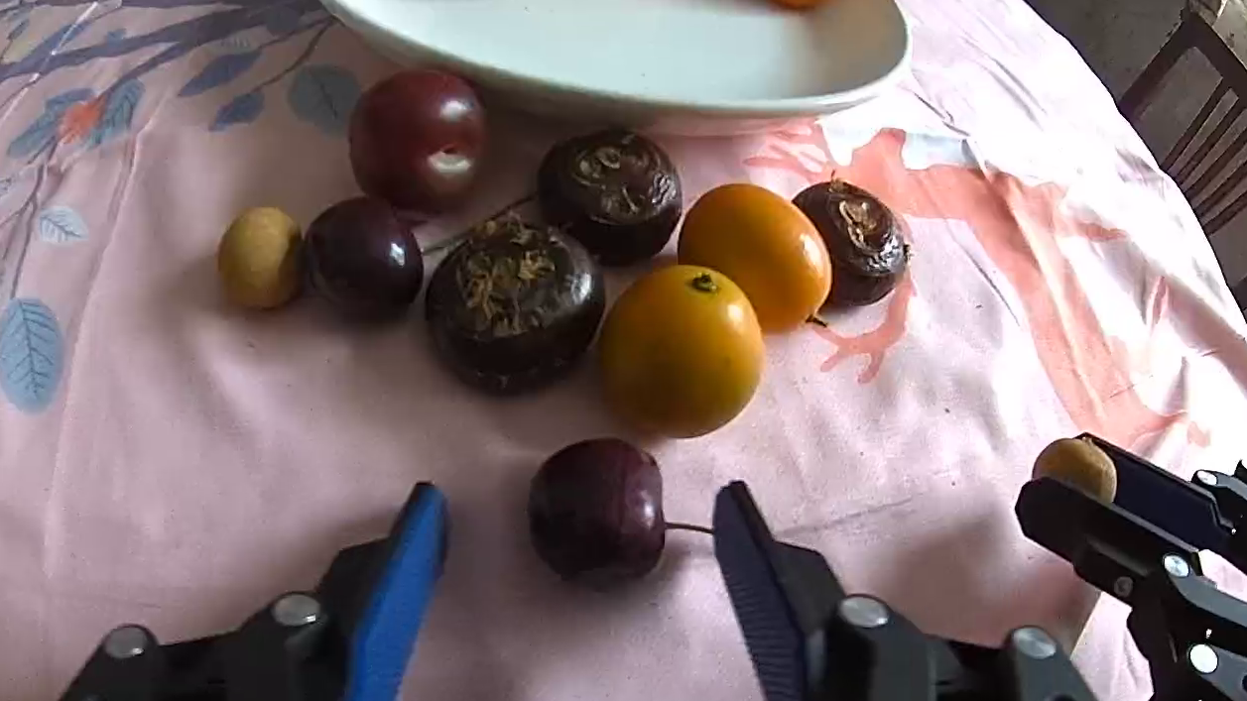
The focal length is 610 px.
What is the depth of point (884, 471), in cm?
14.2
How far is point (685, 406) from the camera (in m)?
0.122
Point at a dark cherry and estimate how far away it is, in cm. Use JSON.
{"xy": [595, 507], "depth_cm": 10.7}
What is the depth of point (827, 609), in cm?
7.7
